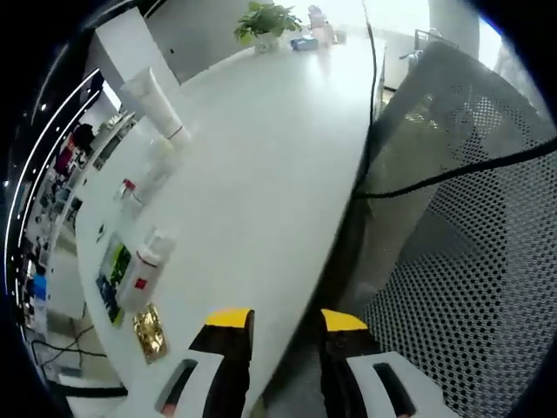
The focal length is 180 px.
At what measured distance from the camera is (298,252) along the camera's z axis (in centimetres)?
15.6

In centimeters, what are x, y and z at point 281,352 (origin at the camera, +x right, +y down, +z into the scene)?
(-0.5, 10.0, 12.3)

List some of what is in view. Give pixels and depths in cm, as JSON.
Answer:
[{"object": "white worktop", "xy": [261, 174], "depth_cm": 20.5}]

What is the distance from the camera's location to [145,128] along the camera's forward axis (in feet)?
1.60

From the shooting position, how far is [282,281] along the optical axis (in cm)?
14.9

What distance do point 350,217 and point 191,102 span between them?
59.9 centimetres

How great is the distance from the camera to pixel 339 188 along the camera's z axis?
0.17 metres

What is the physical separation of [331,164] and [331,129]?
68 millimetres

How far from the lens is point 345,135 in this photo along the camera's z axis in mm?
207

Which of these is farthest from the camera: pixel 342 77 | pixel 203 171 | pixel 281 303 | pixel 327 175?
pixel 342 77

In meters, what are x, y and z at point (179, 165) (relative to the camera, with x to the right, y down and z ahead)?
(-0.183, -0.106, 0.263)

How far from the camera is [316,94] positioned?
0.27 metres

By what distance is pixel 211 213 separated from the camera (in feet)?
0.65

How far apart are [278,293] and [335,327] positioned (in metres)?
0.07

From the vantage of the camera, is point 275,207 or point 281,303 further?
point 275,207

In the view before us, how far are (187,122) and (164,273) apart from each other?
0.37 m

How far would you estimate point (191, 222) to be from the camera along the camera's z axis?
0.20 meters

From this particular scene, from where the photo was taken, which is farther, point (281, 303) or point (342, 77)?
point (342, 77)
